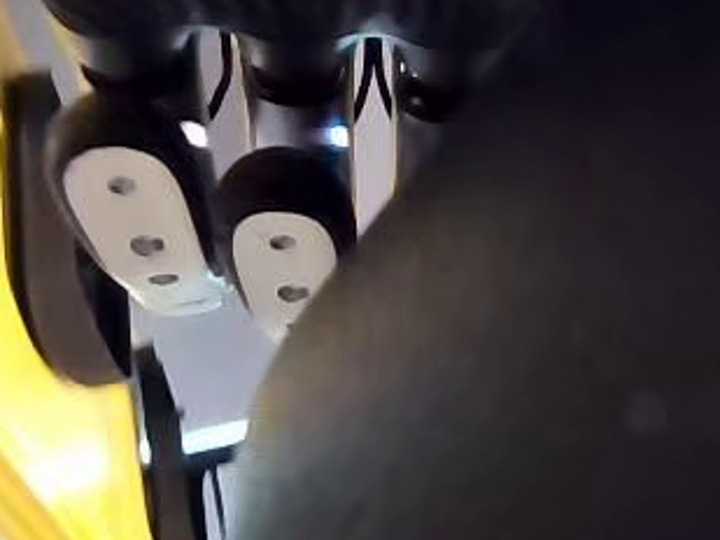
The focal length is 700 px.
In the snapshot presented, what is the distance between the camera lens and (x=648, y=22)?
59 millimetres

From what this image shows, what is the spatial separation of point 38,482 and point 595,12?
0.418 metres

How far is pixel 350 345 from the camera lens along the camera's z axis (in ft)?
0.237

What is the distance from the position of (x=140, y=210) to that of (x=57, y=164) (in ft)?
0.039

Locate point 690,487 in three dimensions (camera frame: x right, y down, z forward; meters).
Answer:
(0.023, 0.015, 0.045)

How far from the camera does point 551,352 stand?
2.15 inches

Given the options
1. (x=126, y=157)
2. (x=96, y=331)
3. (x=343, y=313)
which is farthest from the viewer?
(x=96, y=331)

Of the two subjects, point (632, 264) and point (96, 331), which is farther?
point (96, 331)

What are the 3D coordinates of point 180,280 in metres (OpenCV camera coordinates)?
(-0.030, 0.003, 0.125)

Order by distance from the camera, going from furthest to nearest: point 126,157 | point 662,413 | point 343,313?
point 126,157 → point 343,313 → point 662,413

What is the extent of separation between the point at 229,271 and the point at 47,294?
0.349m

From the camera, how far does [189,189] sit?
0.111 metres

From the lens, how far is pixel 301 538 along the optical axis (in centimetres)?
6.3

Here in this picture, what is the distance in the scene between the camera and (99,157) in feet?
0.340

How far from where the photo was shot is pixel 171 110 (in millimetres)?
104

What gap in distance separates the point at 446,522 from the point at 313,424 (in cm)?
2.0

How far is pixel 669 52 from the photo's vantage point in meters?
0.057

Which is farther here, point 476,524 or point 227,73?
point 227,73

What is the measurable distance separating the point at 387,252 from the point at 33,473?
1.265 feet

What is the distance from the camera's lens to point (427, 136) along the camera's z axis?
9.7 cm

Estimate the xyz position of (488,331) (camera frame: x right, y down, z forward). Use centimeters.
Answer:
(1.1, 0.5, 5.9)

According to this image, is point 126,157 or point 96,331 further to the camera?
point 96,331
